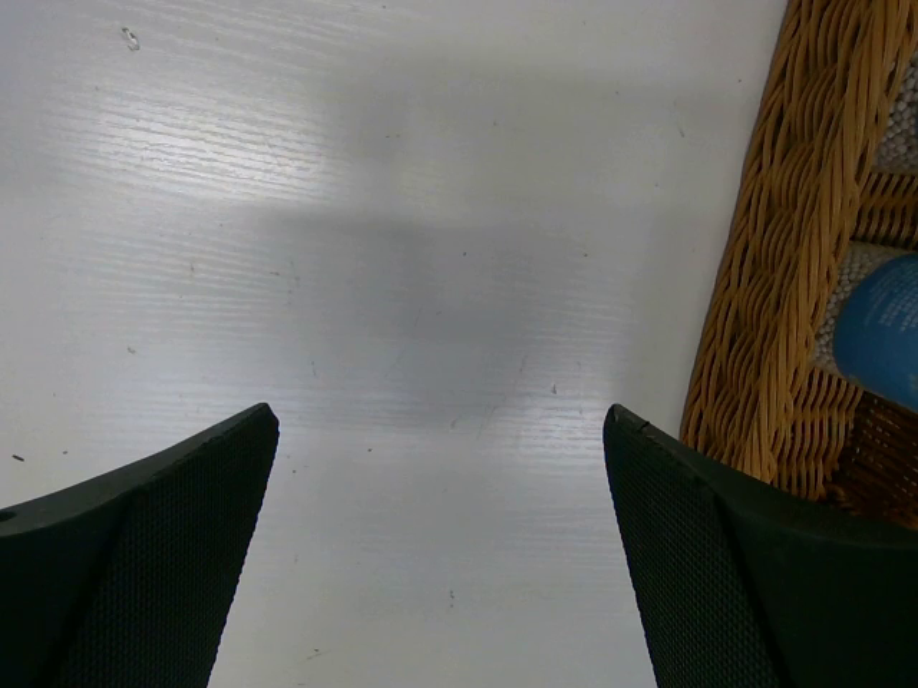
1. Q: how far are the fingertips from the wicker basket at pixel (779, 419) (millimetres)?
150
